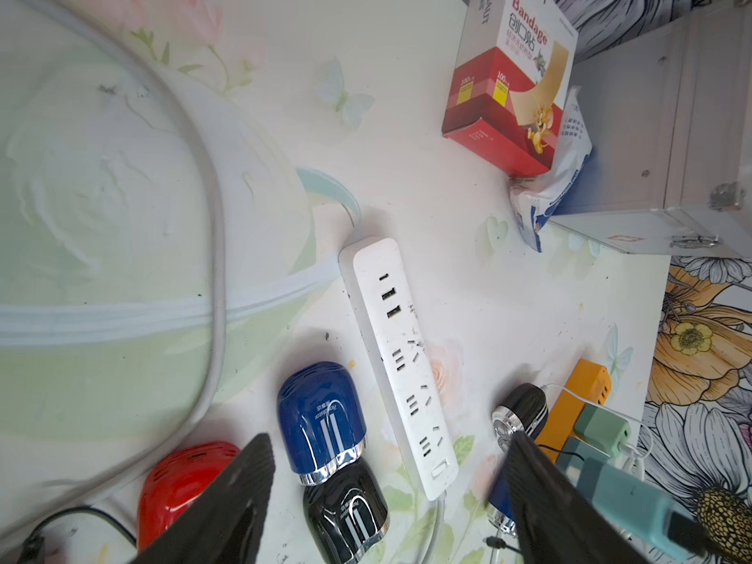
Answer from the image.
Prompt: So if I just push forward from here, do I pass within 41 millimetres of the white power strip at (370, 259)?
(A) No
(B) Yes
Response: B

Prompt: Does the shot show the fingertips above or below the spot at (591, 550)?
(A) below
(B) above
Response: B

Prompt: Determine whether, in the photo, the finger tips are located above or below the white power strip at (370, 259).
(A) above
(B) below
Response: B

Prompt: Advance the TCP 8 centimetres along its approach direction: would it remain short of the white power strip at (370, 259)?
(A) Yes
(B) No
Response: A

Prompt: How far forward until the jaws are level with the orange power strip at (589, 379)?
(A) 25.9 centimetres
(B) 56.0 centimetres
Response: A

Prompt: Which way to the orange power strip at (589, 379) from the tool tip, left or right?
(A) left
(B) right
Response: B

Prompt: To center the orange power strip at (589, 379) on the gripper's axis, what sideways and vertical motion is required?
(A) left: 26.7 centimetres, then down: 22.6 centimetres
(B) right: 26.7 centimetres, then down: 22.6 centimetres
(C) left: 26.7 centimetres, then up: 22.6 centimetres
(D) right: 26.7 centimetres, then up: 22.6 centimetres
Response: B

